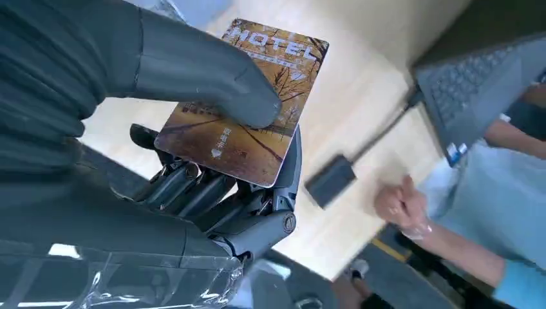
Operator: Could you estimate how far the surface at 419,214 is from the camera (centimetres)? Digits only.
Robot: 45
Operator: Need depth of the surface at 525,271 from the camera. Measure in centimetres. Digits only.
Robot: 59
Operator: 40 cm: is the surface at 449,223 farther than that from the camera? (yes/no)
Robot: Yes
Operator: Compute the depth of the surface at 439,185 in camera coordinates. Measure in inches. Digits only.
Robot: 31
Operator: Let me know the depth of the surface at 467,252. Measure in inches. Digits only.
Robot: 23
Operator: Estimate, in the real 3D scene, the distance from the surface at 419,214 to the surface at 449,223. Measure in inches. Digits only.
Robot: 18
